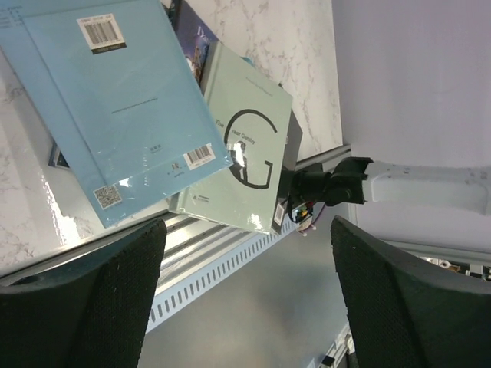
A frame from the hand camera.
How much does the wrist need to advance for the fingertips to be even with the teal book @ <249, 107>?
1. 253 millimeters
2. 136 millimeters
1
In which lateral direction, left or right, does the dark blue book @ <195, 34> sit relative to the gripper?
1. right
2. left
2
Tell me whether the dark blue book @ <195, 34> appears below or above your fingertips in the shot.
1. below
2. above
2
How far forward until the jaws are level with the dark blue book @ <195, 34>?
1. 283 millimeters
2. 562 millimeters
1
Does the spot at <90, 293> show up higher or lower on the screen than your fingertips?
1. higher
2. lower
2
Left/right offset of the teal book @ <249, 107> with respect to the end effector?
2 millimeters to the right
